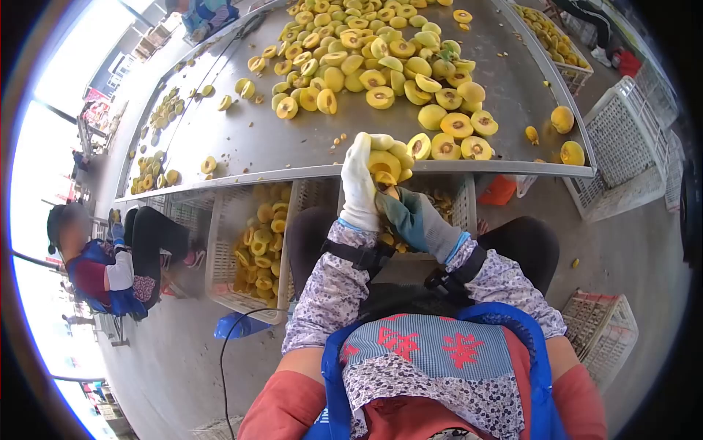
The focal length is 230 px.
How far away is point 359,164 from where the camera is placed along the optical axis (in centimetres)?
28.8

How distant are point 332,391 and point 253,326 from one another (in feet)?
2.31

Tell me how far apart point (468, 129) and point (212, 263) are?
0.85 m

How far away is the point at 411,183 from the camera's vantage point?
0.73 meters

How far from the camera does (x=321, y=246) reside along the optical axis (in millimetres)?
337

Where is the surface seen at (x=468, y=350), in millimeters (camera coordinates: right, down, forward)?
(126, 154, 192)

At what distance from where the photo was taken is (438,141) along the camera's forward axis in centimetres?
38.2

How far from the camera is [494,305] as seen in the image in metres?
0.25

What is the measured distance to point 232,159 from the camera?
0.56 meters

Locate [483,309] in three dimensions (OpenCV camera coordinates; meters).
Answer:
(0.187, 0.143, 0.266)

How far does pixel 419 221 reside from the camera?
302 mm

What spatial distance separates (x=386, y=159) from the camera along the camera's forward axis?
30.5 centimetres

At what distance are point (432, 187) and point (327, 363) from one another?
0.68 metres

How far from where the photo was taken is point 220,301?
1.981 ft

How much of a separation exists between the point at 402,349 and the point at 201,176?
0.69 metres

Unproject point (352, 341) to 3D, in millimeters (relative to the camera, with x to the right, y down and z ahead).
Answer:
(-3, 157, 240)
